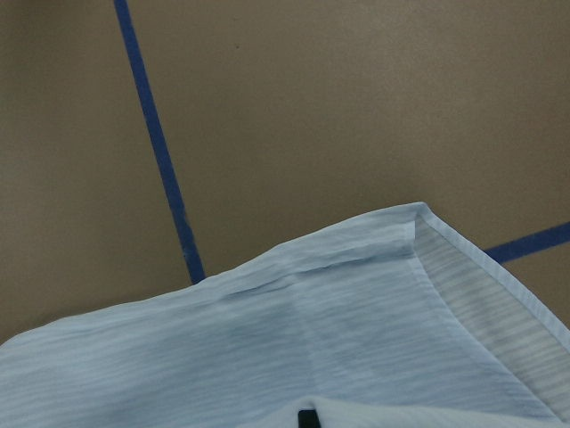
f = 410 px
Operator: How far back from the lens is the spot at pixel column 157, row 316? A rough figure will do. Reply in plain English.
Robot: The camera is separated from the spot at pixel column 157, row 316 by 26 centimeters.
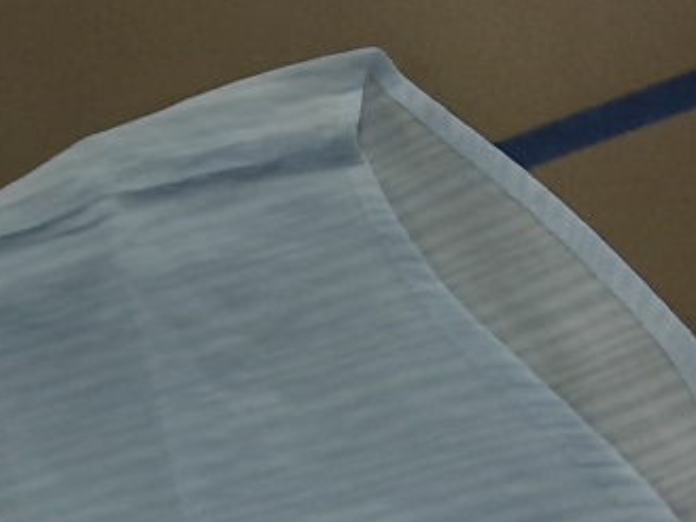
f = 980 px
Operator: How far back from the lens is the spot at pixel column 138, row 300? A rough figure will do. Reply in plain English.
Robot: The camera is separated from the spot at pixel column 138, row 300 by 27 centimeters.
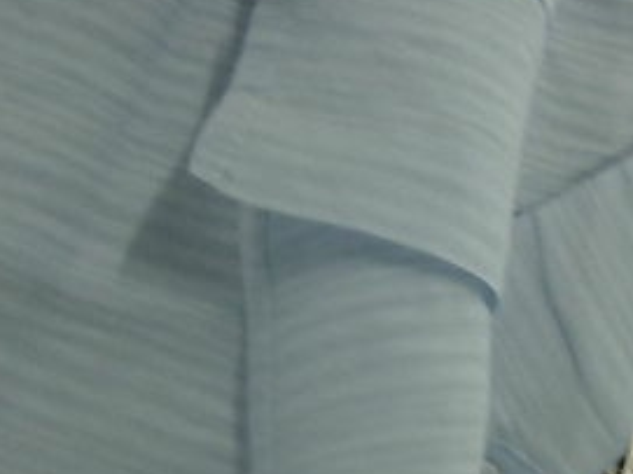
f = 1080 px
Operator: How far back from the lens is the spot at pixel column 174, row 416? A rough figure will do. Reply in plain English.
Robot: The camera is separated from the spot at pixel column 174, row 416 by 22 centimeters.
